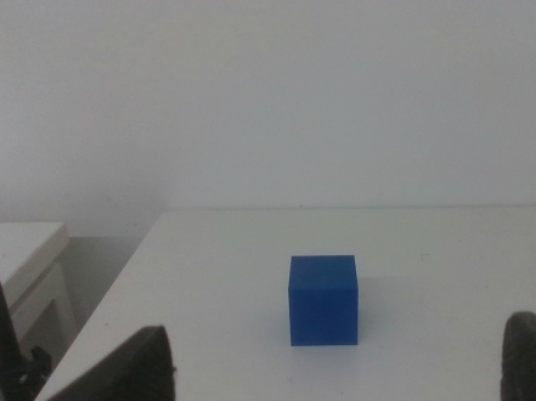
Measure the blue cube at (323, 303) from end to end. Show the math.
Physical size ~ 6.8 cm
Edge pixels: (322, 257), (324, 344)
Apparent size = sqrt((324 - 322)**2 + (344 - 257)**2) = 87 px
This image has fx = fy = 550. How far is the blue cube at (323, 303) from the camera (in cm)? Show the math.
Depth = focal length * physical size / apparent size = 550 * 6.8 / 87 = 43.0 cm
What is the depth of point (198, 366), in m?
0.407
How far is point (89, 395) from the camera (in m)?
0.087
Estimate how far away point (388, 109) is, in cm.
60.5
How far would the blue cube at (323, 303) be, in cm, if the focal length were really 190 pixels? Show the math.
Depth = focal length * physical size / apparent size = 190 * 6.8 / 87 = 14.9 cm
